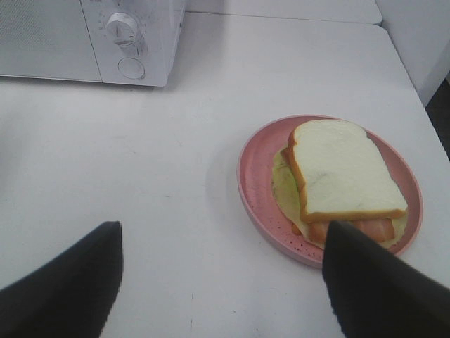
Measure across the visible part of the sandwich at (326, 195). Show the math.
True size ≈ 12.6 cm
Edge pixels: (287, 216), (384, 164)
Size in the image = √((384 - 287)² + (216 - 164)²) = 110 px
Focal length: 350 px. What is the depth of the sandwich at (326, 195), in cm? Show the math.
Distance from the camera = focal length · true size / size in the image = 350 · 12.6 / 110 = 40.1 cm
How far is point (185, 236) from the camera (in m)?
0.39
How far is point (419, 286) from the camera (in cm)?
7.9
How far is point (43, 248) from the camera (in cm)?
36.9
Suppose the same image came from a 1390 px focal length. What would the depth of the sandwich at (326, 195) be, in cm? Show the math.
Distance from the camera = focal length · true size / size in the image = 1390 · 12.6 / 110 = 159.2 cm
